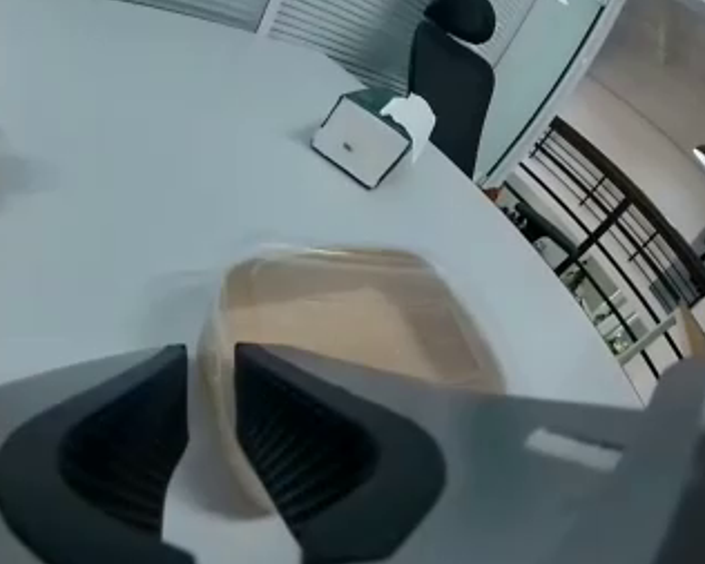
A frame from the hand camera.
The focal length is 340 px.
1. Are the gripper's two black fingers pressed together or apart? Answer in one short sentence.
The two fingers are slightly apart, with a gap between them.
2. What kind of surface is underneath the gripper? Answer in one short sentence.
It is a smooth, white tabletop.
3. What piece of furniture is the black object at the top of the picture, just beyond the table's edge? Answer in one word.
Chair
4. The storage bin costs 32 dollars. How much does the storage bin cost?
32 dollars
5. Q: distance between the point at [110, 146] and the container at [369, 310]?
~8.6 in
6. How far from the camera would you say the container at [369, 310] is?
~9.2 in
